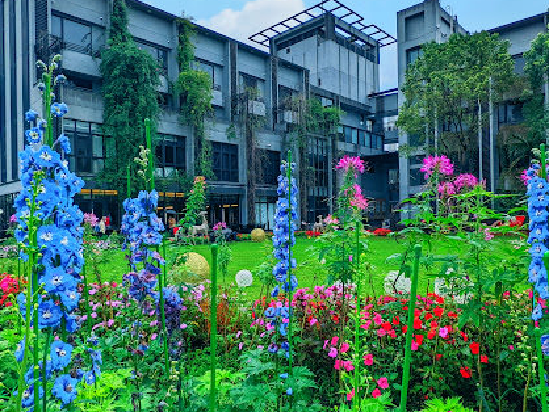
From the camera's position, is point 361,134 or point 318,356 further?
point 361,134

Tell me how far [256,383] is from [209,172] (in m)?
24.7

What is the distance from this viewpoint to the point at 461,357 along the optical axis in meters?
3.01

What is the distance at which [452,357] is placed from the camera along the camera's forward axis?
2979 mm

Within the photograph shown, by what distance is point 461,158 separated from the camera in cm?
2450

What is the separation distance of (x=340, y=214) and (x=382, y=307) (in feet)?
3.31

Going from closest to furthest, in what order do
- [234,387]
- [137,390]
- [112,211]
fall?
[137,390]
[234,387]
[112,211]

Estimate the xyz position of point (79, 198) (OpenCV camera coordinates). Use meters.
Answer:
(-10.50, -0.38, 21.78)

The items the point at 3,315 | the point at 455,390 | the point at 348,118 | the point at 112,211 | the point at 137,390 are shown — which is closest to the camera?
the point at 137,390

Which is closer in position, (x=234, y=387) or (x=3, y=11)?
(x=234, y=387)

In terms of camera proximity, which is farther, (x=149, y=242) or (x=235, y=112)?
(x=235, y=112)

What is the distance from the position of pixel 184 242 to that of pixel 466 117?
24.9 metres

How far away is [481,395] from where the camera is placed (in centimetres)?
254

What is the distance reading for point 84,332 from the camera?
12.5 feet

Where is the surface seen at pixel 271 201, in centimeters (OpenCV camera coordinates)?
(-21, -36, 3164)

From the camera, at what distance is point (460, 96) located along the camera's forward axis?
888 inches

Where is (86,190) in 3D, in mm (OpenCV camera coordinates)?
(-10243, -815, 21982)

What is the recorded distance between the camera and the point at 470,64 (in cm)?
2294

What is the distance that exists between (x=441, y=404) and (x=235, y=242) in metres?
19.6

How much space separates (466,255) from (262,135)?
2951 cm

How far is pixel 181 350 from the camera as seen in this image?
251cm

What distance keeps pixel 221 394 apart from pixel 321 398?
3.28ft

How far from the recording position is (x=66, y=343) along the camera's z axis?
1657 mm
